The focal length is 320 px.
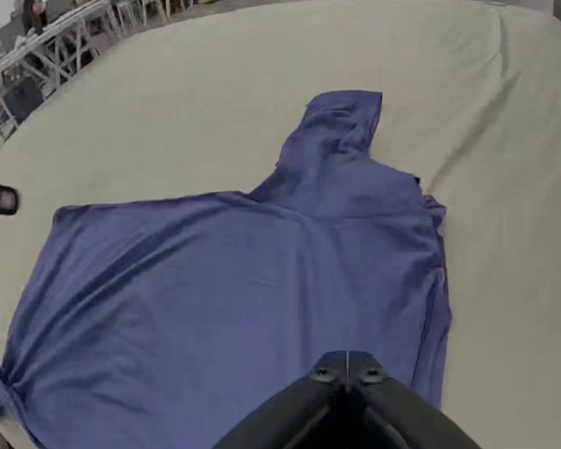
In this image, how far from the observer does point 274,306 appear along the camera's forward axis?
29.2 centimetres

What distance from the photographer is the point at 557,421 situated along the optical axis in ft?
0.518

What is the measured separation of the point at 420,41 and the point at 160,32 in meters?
1.158

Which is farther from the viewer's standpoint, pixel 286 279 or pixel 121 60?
pixel 121 60

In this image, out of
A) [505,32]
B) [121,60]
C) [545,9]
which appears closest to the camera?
[505,32]

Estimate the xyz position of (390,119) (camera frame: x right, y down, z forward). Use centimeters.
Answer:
(15.9, -15.7, 44.1)

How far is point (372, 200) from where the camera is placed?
33.2 centimetres

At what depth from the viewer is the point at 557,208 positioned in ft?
0.901

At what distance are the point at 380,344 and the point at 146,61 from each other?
1099 millimetres

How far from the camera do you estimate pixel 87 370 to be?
0.299 m

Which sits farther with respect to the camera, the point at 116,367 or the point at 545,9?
the point at 545,9

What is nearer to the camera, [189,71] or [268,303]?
[268,303]

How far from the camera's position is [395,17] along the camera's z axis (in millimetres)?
765

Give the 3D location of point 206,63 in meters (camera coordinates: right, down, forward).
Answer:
(-0.208, -0.411, 0.769)

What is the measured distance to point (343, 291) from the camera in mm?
280

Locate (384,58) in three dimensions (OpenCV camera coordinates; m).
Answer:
(0.205, -0.345, 0.585)

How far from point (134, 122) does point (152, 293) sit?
45.3 centimetres

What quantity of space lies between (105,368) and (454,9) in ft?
4.034

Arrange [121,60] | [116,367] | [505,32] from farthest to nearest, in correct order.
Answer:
[121,60], [505,32], [116,367]

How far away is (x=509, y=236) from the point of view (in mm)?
274

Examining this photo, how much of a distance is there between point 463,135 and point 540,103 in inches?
8.06

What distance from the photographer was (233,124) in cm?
52.7

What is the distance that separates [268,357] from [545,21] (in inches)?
48.77
